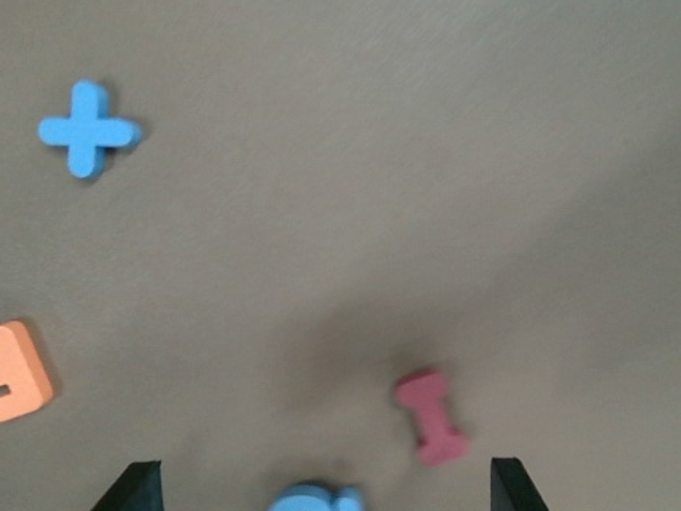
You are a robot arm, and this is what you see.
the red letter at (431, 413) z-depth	0.191m
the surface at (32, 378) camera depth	0.194m
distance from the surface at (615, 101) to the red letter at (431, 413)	0.122m
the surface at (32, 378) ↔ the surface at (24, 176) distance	0.068m
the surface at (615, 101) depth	0.185m
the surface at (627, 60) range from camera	0.183m
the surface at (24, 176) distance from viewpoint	0.195m
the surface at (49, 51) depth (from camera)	0.190m
